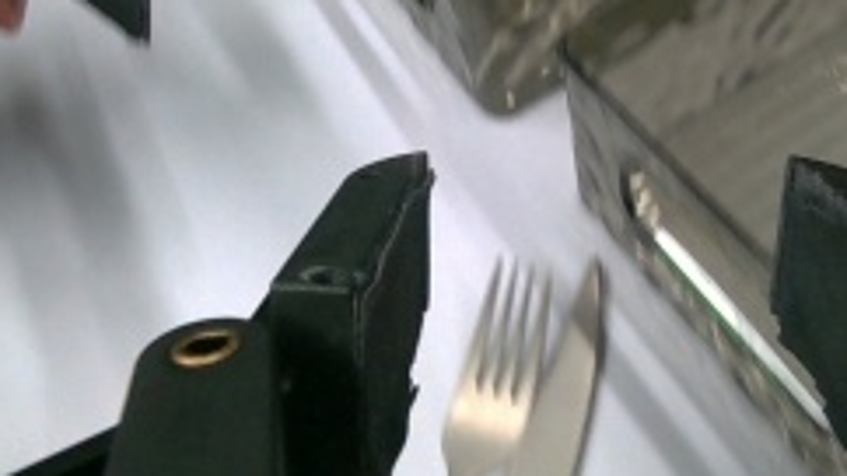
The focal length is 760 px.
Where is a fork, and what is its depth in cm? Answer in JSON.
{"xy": [498, 372], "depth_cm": 23.6}
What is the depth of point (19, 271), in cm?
28.1
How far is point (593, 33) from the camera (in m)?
0.218
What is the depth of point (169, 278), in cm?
27.2
